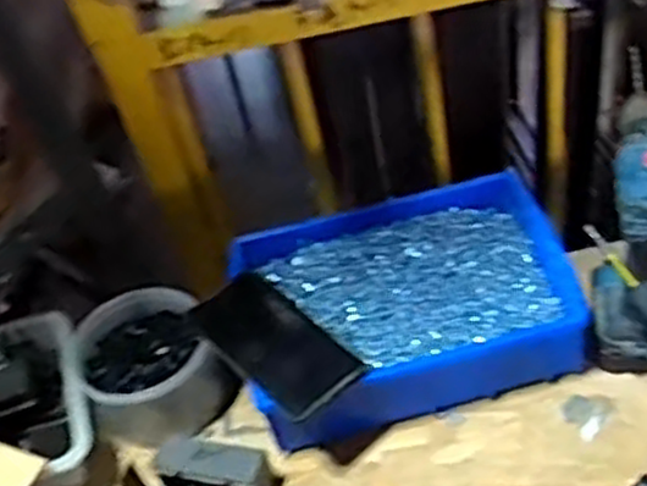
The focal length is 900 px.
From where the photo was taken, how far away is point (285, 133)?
1046 mm

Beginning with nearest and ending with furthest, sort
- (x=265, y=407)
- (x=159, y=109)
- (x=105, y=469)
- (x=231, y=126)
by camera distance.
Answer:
(x=265, y=407)
(x=105, y=469)
(x=159, y=109)
(x=231, y=126)

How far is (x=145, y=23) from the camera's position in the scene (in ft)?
2.837

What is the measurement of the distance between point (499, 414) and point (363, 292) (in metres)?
0.168

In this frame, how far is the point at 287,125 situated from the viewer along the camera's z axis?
41.09 inches

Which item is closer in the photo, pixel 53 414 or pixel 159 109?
pixel 53 414

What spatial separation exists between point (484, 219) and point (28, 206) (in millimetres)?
408

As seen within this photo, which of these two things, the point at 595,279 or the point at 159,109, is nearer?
the point at 595,279

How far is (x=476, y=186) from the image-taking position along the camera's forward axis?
881 millimetres

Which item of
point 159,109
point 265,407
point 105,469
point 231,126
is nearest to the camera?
point 265,407

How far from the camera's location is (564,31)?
92.6cm

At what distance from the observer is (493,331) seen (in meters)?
0.784

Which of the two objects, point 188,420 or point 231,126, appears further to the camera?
point 231,126

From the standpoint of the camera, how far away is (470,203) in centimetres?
88.5

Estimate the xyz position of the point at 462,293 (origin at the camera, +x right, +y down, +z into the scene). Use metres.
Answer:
(0.128, 0.047, 0.825)

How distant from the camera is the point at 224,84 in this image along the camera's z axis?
3.307ft

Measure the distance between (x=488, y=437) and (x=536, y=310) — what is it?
0.392ft

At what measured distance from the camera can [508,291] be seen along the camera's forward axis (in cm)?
81.8

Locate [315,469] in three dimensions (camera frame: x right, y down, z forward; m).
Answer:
(-0.005, 0.196, 0.789)

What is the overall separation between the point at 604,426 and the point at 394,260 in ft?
0.814

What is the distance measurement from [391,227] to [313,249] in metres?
0.078

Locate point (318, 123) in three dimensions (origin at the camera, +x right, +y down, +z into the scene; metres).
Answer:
(-0.004, -0.134, 1.029)

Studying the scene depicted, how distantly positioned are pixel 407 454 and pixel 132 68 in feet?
1.447
